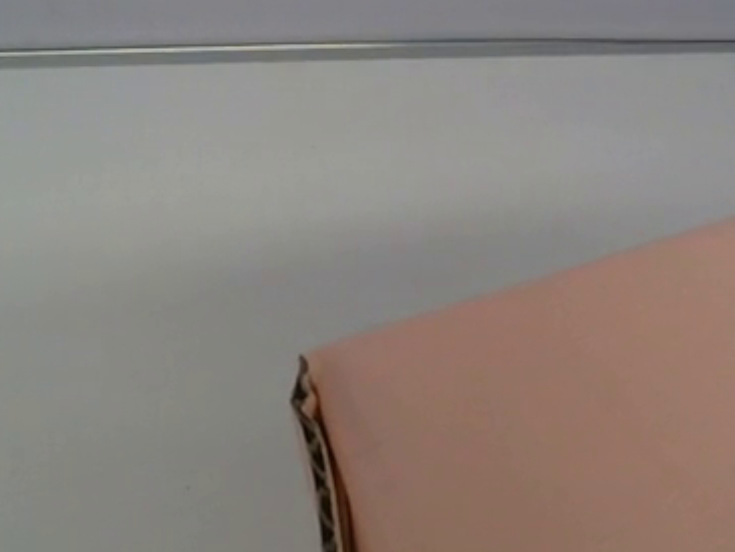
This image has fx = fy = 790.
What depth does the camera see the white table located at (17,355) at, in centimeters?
32.2
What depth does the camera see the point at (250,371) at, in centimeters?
33.4
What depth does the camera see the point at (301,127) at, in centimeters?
45.6
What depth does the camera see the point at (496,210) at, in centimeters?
43.1
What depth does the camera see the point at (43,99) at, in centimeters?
44.0
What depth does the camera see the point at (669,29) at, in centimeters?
59.5
